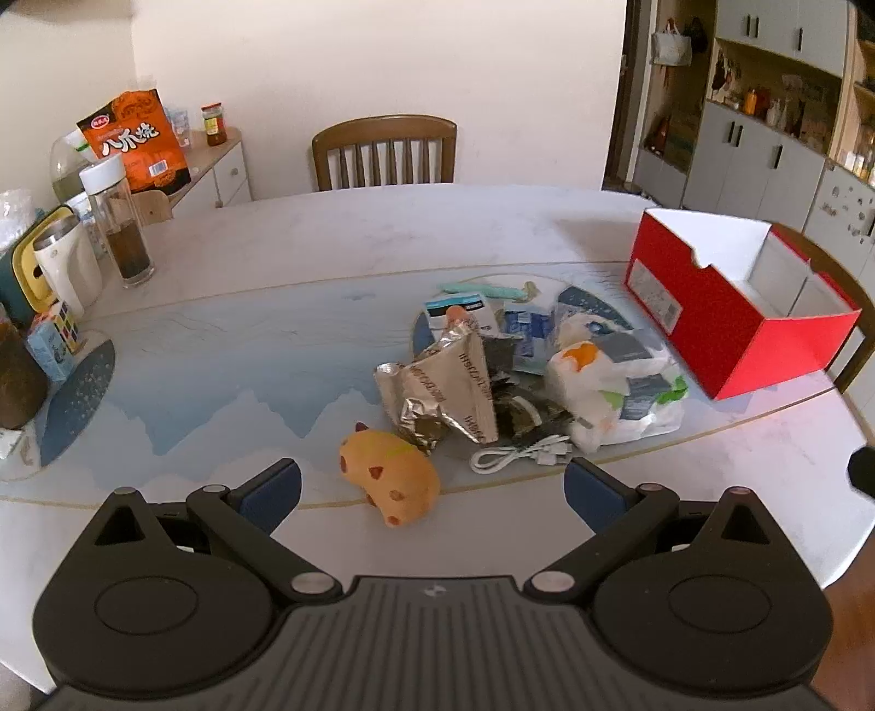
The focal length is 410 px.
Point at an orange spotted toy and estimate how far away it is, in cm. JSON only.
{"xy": [391, 479], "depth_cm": 25.5}
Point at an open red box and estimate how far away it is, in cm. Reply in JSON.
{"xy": [732, 312], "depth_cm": 31.8}
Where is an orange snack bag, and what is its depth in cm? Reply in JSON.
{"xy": [136, 139], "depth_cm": 54.8}
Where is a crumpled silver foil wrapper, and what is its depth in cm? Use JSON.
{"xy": [438, 394], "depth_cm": 30.7}
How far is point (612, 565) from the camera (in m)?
0.063
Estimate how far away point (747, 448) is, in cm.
31.4
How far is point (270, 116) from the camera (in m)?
1.056
